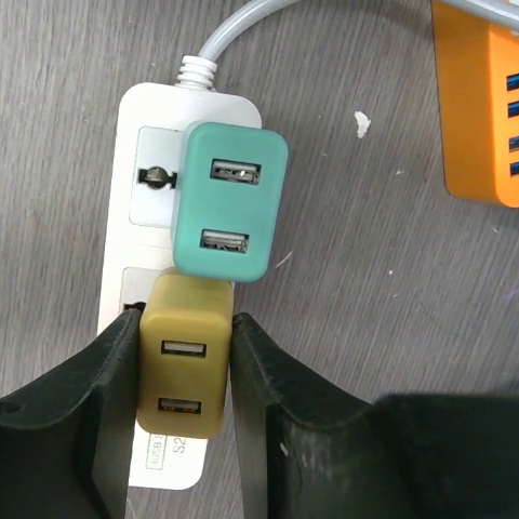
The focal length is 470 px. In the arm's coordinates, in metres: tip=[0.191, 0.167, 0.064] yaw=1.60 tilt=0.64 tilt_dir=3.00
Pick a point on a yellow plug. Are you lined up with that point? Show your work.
Yellow plug: at (186, 319)
Where the gripper would land if lowered straight down: (182, 321)
Gap right in the image ≈ -0.002 m
Gap up in the image ≈ 0.010 m
Image right, in the arm's axes = (cos(yaw), sin(yaw)) = (cos(1.60), sin(1.60)) = (-0.029, 1.000)
Image up, in the arm's axes = (-sin(yaw), cos(yaw)) = (-1.000, -0.029)
Move = gap right × image right + gap up × image up = -0.002 × (-0.029, 1.000) + 0.010 × (-1.000, -0.029) = (-0.010, -0.002) m
Goal = tip + move = (0.191, 0.167) + (-0.010, -0.002) = (0.181, 0.165) m
Length of the move = √((-0.010)² + (-0.002)²) = 0.010 m
Lined up (within 0.02 m)? 0.010 < 0.02, so yes
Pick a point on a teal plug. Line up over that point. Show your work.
Teal plug: at (234, 164)
Where the gripper would land if lowered straight down: (182, 321)
Gap right in the image ≈ 0.010 m
Gap up in the image ≈ 0.050 m
Image right, in the arm's axes = (cos(yaw), sin(yaw)) = (cos(1.60), sin(1.60)) = (-0.029, 1.000)
Image up, in the arm's axes = (-sin(yaw), cos(yaw)) = (-1.000, -0.029)
Move = gap right × image right + gap up × image up = 0.010 × (-0.029, 1.000) + 0.050 × (-1.000, -0.029) = (-0.050, 0.009) m
Goal = tip + move = (0.191, 0.167) + (-0.050, 0.009) = (0.141, 0.176) m
Length of the move = √((-0.050)² + 0.009²) = 0.051 m
Lined up already (within 0.02 m)? 0.051 ≥ 0.02, so no
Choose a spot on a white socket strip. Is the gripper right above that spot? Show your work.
White socket strip: at (161, 107)
Where the gripper would land if lowered straight down: (182, 321)
Gap right in the image ≈ -0.004 m
Gap up in the image ≈ 0.066 m
Image right, in the arm's axes = (cos(yaw), sin(yaw)) = (cos(1.60), sin(1.60)) = (-0.029, 1.000)
Image up, in the arm's axes = (-sin(yaw), cos(yaw)) = (-1.000, -0.029)
Move = gap right × image right + gap up × image up = -0.004 × (-0.029, 1.000) + 0.066 × (-1.000, -0.029) = (-0.066, -0.006) m
Goal = tip + move = (0.191, 0.167) + (-0.066, -0.006) = (0.125, 0.161) m
Length of the move = √((-0.066)² + (-0.006)²) = 0.066 m
Lined up (within 0.02 m)? 0.066 ≥ 0.02, so no
